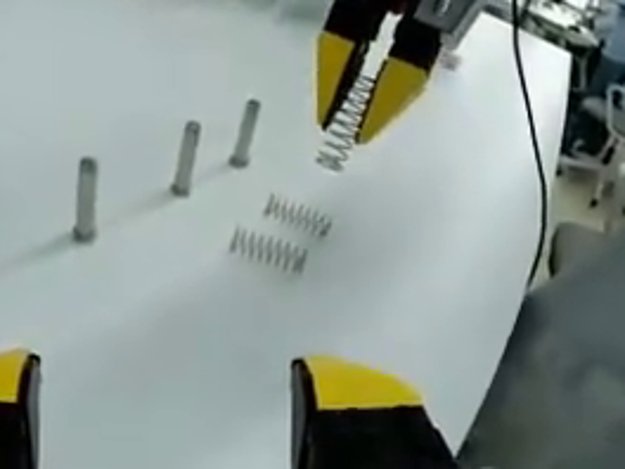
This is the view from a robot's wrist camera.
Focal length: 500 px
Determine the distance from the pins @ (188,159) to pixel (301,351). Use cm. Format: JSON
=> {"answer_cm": 16.2}
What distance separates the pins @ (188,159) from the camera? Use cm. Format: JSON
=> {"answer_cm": 35.2}
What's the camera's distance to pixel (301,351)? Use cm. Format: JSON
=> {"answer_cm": 29.3}
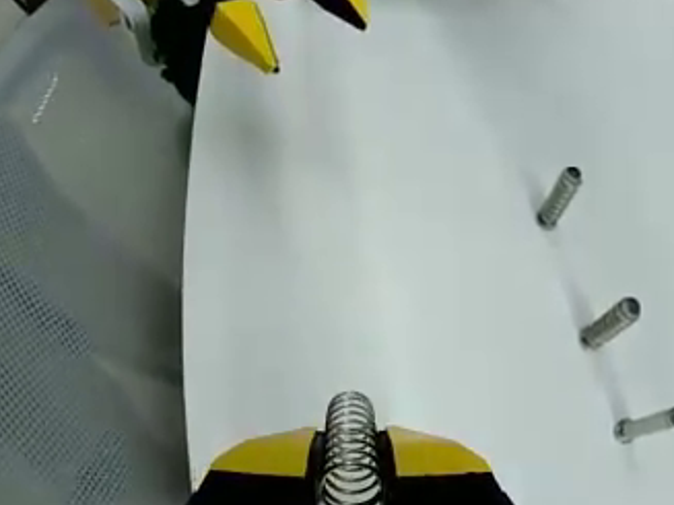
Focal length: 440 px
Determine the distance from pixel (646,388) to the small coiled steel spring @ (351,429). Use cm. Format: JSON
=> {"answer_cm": 23.3}
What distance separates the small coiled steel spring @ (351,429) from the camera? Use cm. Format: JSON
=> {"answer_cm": 12.5}
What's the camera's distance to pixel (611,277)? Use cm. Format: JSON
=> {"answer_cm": 27.2}
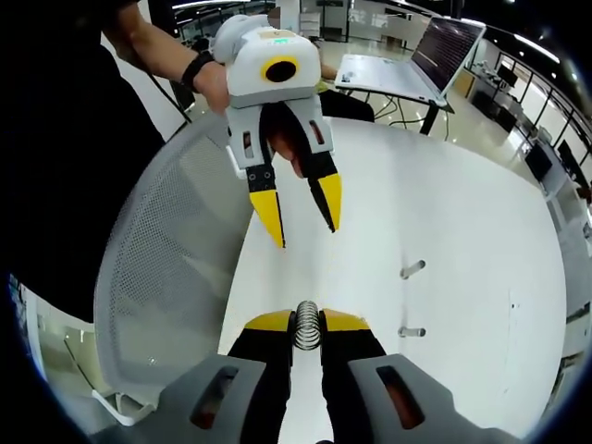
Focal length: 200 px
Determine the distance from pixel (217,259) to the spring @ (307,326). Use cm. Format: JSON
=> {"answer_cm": 28.5}
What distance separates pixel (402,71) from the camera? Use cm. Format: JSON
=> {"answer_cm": 37.8}
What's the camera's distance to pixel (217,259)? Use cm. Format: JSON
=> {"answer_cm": 33.9}
